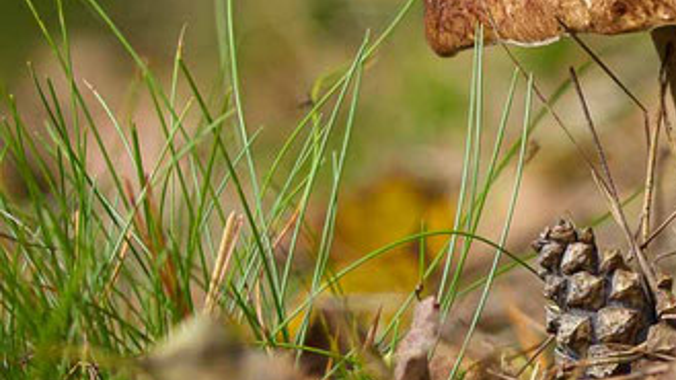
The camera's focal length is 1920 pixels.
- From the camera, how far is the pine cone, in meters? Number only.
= 0.395
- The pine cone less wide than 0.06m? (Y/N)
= Y
